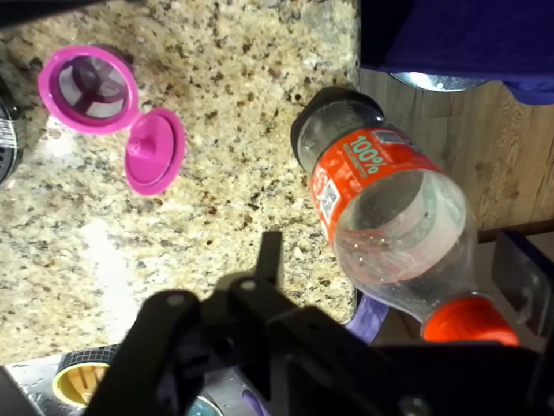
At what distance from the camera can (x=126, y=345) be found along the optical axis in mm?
95

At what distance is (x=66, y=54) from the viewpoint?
0.248 meters

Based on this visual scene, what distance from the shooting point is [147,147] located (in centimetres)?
25.0

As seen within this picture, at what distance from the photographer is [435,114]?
1.369m

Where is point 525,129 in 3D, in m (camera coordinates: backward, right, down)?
(-1.453, 0.892, -0.284)

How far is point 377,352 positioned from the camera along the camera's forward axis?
8.3 cm

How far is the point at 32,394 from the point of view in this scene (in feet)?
2.319

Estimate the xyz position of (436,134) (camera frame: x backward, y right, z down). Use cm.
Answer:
(-140.3, 54.4, -25.1)

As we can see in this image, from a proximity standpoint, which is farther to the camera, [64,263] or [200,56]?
[64,263]

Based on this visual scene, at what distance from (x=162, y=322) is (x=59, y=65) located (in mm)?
211

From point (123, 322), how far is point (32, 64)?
0.249 m

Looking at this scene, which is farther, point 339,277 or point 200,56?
point 339,277

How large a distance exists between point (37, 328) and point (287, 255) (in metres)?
0.245

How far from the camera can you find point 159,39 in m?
0.292

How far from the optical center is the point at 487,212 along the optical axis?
5.257 ft

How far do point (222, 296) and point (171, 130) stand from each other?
0.153 m

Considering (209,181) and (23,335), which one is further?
(23,335)
